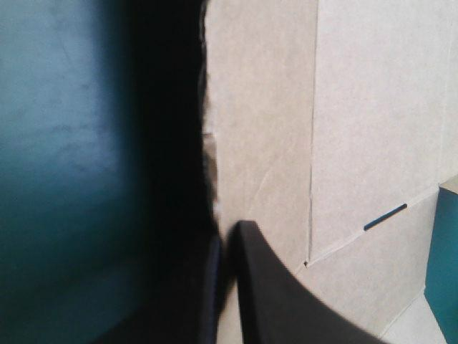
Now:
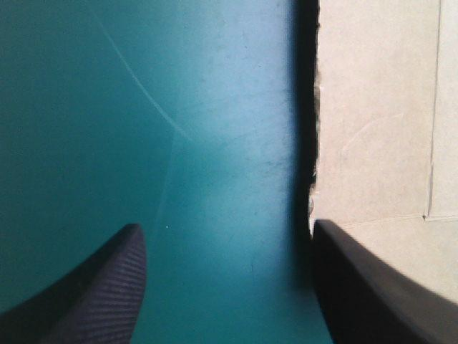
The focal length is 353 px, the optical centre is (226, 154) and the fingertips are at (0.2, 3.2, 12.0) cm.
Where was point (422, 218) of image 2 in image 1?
[304, 266]
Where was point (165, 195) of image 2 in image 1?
out of view
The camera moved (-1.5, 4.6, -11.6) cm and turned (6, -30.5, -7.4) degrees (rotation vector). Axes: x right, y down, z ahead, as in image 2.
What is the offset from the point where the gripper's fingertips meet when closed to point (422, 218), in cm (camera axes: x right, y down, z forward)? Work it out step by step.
Match in image 1: (304, 266)
Lens distortion: small
Corrected for the turn = (304, 266) rotated by (-6, 30.5, 7.4) degrees = (539, 382)
Disparity in y = 382 − 218 = 164 px
Pixels from centre = 382 − 154 = 228 px
Depth = (focal length × move down − pixels from centre × move ahead) / disparity = (353 × 4.6 − 228 × (-11.6)) / 164 = (1623.8 − (-2644.8)) / 164 = 4268.6 / 164 = 26.0 cm
Right of the camera = (x − centre x) × depth / focal length = (422 − 226) × 26.0 / 353 = 14.4 cm
Down from the camera = (y − centre y) × depth / focal length = (218 − 154) × 26.0 / 353 = 4.7 cm
From the fingertips = (right, down, depth) − fingertips = (14.4, 4.7, 26.0) − (0.2, 3.2, 12.0) = (14.2, 1.5, 14.0) cm
Between the fingers? no
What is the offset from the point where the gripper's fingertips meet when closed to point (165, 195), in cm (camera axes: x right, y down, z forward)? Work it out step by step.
Match in image 1: out of view, so can't triangulate
Depth by eye ≈ 23.5 cm
Right of the camera = (x − centre x) × depth / focal length = (165 − 226) × 23.5 / 353 = -4.1 cm
Down from the camera = (y − centre y) × depth / focal length = (195 − 154) × 23.5 / 353 = 2.7 cm
From the fingertips = (right, down, depth) − fingertips = (-4.1, 2.7, 23.5) − (0.2, 3.2, 12.0) = (-4.3, -0.5, 11.5) cm
Between the fingers? no
